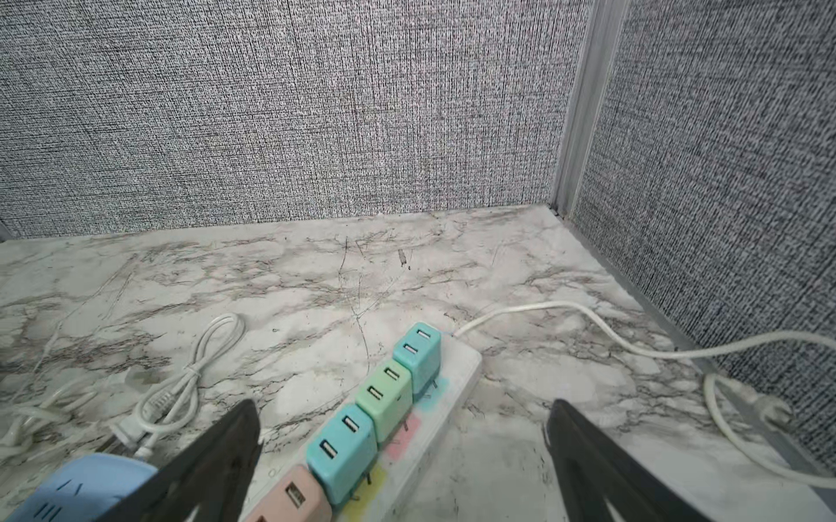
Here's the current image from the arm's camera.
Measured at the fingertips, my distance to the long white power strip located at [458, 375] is 185 mm.
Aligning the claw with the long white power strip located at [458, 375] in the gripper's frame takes 45 mm to the right and 124 mm down.
